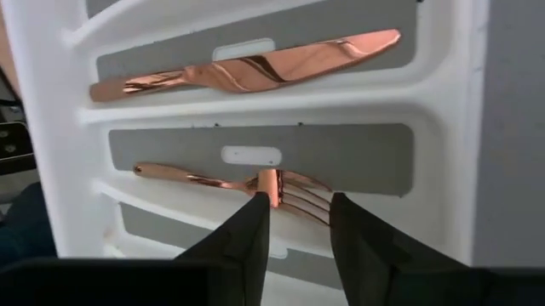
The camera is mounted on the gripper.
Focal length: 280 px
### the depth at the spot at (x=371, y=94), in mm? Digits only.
124

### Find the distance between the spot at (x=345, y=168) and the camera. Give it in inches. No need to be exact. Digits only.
6

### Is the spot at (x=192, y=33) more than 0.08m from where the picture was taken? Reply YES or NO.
YES

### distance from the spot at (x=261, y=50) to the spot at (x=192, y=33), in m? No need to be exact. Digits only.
0.05

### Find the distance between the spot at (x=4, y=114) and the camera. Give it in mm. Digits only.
296

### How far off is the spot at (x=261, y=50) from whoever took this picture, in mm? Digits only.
150

